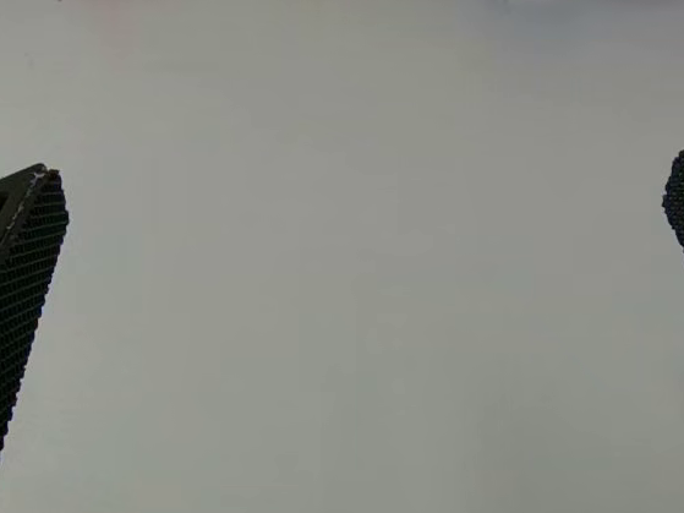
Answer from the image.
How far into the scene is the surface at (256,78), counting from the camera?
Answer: 43.9 centimetres
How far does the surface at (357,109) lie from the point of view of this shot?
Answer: 41.3 centimetres
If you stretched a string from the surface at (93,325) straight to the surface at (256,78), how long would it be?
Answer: 19.4 centimetres
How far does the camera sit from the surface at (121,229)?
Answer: 34.1 centimetres
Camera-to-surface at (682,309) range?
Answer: 30.5 centimetres
